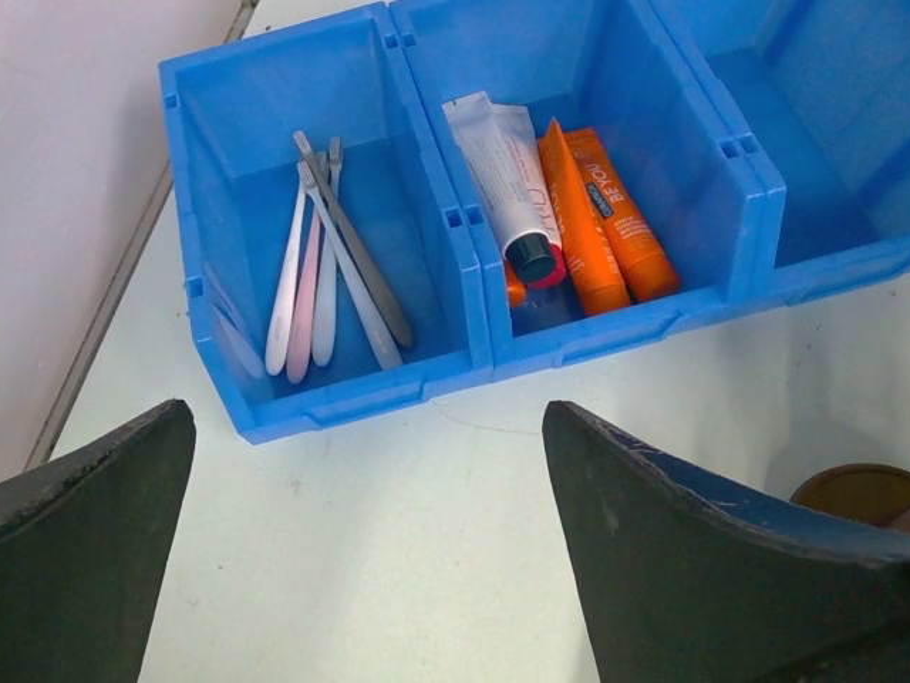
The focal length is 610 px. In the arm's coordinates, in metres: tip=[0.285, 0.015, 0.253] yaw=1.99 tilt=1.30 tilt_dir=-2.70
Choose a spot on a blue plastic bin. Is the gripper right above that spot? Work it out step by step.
Blue plastic bin: pixel (316, 77)
Going straight down, the gripper lands at: (411, 540)
Error right in the picture ≈ -0.053 m
Error up in the picture ≈ 0.304 m
Picture right, in the arm's axes = (cos(yaw), sin(yaw)) = (cos(1.99), sin(1.99)) = (-0.407, 0.913)
Picture up, in the arm's axes = (-sin(yaw), cos(yaw)) = (-0.913, -0.407)
Move = error right * picture right + error up * picture up = -0.053 * (-0.407, 0.913) + 0.304 * (-0.913, -0.407) = (-0.256, -0.172) m
New position = tip + move = (0.285, 0.015) + (-0.256, -0.172) = (0.029, -0.157) m
Distance to move = sqrt((-0.256)^2 + (-0.172)^2) = 0.308 m
Lined up (within 0.02 m)? 0.308 >= 0.02, so no
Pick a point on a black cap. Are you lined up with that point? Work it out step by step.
Black cap: pixel (529, 252)
Going straight down, the gripper lands at: (411, 540)
Error right in the picture ≈ 0.080 m
Error up in the picture ≈ 0.157 m
Picture right, in the arm's axes = (cos(yaw), sin(yaw)) = (cos(1.99), sin(1.99)) = (-0.407, 0.913)
Picture up, in the arm's axes = (-sin(yaw), cos(yaw)) = (-0.913, -0.407)
Move = error right * picture right + error up * picture up = 0.080 * (-0.407, 0.913) + 0.157 * (-0.913, -0.407) = (-0.176, 0.009) m
New position = tip + move = (0.285, 0.015) + (-0.176, 0.009) = (0.109, 0.024) m
Distance to move = sqrt((-0.176)^2 + 0.009^2) = 0.176 m
Lined up (within 0.02 m)? 0.176 >= 0.02, so no
